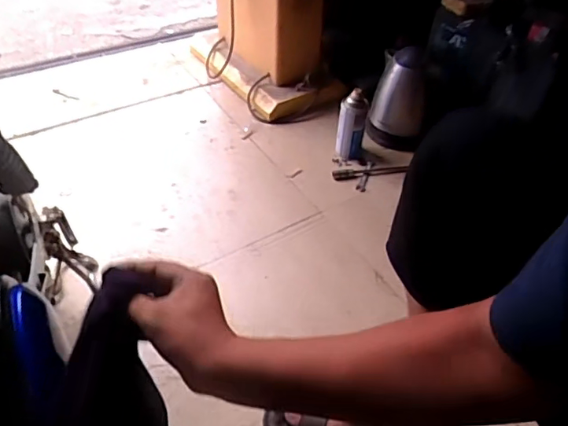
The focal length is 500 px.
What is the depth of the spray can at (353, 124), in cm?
121.4
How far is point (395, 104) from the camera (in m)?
1.21
